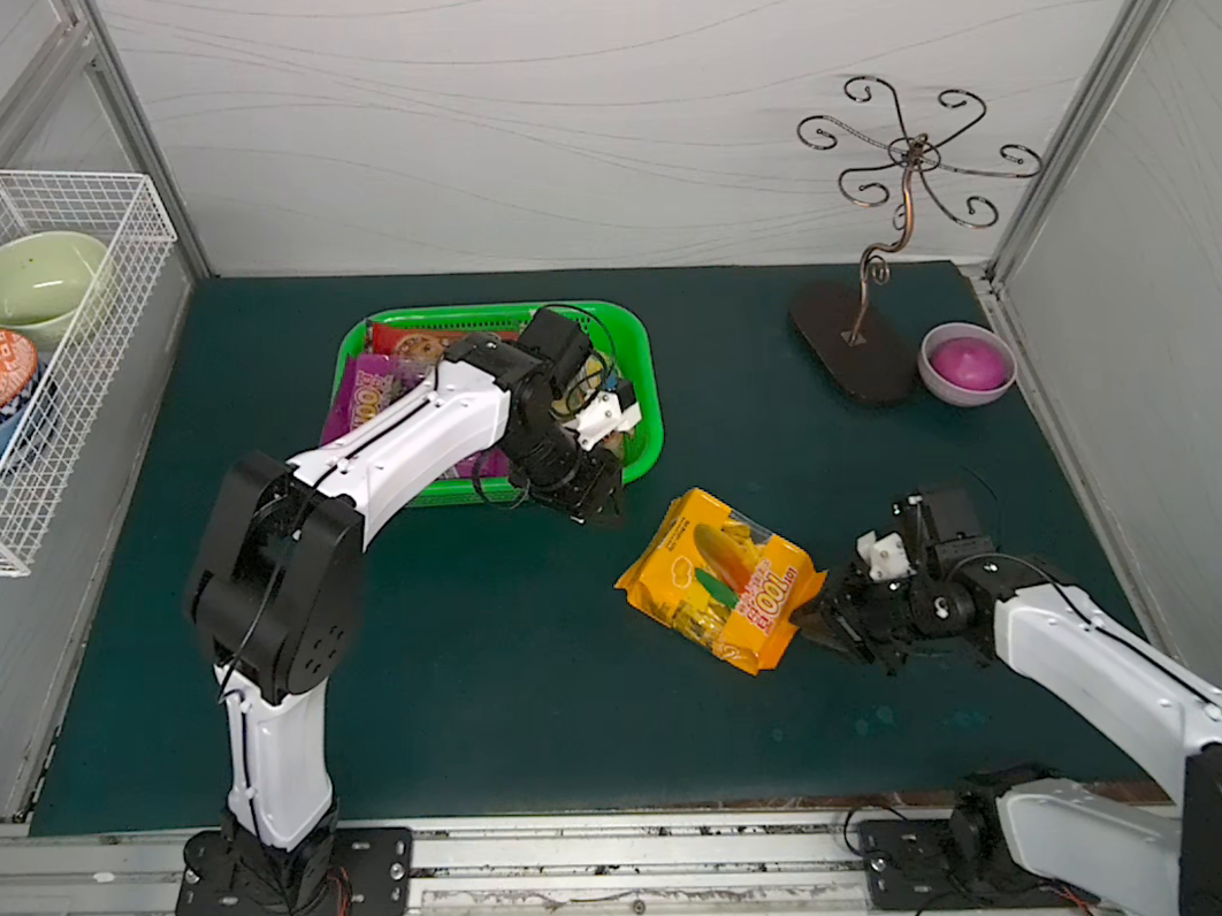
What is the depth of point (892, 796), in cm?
79.6
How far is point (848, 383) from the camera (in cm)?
110.1
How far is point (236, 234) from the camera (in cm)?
123.3
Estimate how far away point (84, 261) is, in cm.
72.6
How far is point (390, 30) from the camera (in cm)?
98.2
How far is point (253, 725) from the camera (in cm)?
55.3
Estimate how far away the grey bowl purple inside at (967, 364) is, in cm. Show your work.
True size: about 12.4 cm
Opposite edges: (917, 364), (1017, 364)
Size in the image = 1017 - 917 = 100 px
Focal length: about 840 px
Depth = focal length * true size / size in the image = 840 * 12.4 / 100 = 104.2 cm
